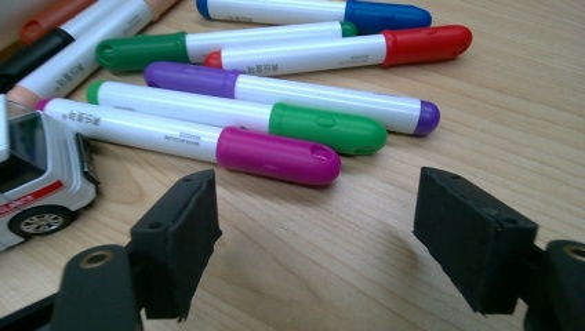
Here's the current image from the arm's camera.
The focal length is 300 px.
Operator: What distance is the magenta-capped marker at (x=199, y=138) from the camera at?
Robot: 12.1 cm
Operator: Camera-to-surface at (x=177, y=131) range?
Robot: 12.2 cm
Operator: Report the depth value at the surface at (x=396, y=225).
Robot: 11.6 cm
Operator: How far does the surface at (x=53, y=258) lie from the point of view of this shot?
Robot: 11.0 cm
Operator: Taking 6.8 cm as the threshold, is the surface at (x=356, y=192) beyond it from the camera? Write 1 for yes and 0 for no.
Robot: 1
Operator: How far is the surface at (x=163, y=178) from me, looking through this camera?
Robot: 12.7 cm
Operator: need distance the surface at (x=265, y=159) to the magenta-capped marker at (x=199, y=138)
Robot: 2.9 cm
